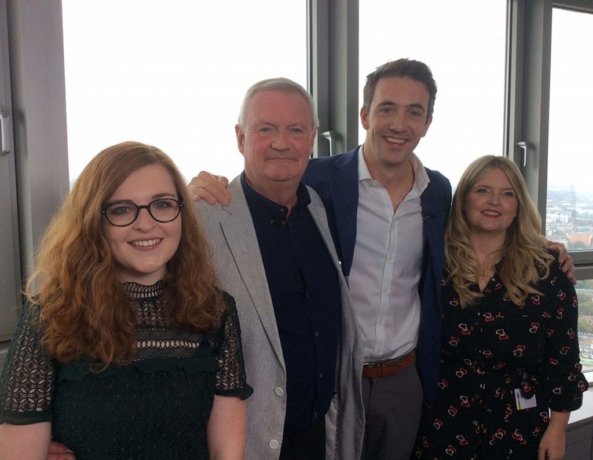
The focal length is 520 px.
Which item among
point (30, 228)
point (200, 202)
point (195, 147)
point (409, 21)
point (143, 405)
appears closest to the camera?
point (143, 405)

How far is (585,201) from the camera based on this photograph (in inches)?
155

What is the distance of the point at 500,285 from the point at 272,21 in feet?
5.84

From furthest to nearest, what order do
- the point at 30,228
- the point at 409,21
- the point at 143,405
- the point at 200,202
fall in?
the point at 409,21 → the point at 30,228 → the point at 200,202 → the point at 143,405

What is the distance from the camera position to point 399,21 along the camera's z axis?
3133 mm

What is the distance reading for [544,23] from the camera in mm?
3504

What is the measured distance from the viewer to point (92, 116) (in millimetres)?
2293

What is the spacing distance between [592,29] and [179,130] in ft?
10.5

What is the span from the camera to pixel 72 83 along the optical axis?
2.23 m

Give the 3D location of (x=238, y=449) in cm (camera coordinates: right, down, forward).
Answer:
(-16, 59, 141)

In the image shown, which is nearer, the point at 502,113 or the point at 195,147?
the point at 195,147

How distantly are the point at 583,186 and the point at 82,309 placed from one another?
12.4 ft

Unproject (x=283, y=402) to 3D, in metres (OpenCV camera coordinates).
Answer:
(-0.04, 0.54, 1.65)

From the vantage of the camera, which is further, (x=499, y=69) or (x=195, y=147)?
(x=499, y=69)

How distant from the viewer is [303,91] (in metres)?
1.85

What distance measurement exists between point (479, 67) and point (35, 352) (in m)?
3.26

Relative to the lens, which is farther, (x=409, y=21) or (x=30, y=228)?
(x=409, y=21)

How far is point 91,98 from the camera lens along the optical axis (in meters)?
2.29

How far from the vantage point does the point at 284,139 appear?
176 centimetres

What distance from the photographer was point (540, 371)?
2.17 metres

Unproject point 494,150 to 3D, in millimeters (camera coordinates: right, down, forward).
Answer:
(1389, -560, 3672)

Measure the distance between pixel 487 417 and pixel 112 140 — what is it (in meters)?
1.98

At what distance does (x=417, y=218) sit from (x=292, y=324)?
80 centimetres
